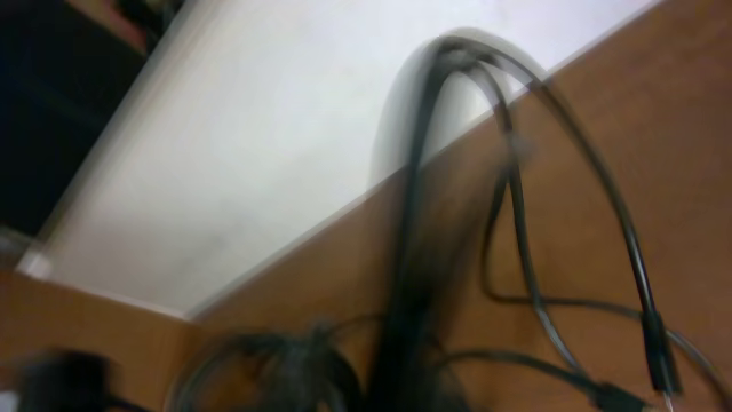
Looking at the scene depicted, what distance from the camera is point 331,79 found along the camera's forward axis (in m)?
0.52

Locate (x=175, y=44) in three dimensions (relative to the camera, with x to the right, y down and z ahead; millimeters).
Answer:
(-243, -208, 478)

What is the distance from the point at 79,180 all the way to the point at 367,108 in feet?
1.83

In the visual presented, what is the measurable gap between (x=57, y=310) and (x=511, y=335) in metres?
1.00

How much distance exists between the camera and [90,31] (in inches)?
39.27

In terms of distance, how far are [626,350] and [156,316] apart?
3.550 ft

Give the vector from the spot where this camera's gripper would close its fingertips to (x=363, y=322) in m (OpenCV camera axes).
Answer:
(0.000, 0.141, 0.460)

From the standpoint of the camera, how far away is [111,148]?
608 millimetres

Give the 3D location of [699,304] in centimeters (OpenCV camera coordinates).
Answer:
(27.0, 8.1, 29.6)

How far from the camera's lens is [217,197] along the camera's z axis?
0.69 meters

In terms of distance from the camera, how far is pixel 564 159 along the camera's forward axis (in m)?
0.44

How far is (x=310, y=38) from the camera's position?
46.9 cm

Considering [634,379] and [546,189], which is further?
[546,189]

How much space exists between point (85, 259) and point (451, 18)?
2.967ft

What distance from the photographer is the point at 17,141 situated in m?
0.79

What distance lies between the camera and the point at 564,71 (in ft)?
1.64

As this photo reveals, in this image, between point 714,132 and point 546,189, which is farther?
point 546,189

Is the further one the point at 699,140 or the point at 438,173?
the point at 438,173

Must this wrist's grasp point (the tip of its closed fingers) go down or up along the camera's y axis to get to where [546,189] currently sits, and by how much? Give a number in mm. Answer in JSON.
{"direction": "up", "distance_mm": 53}

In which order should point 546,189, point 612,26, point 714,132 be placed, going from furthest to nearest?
point 612,26, point 546,189, point 714,132

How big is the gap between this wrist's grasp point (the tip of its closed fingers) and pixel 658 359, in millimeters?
327

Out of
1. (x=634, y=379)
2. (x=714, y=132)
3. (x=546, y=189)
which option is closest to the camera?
(x=634, y=379)

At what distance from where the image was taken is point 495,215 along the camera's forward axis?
1.556ft

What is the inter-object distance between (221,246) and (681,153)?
780 millimetres

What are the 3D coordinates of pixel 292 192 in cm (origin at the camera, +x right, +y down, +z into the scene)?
(-13.1, -2.1, 68.9)

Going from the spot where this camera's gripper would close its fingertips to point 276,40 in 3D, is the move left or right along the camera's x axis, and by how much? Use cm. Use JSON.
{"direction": "left", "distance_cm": 11.0}

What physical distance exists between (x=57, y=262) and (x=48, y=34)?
57.5 centimetres
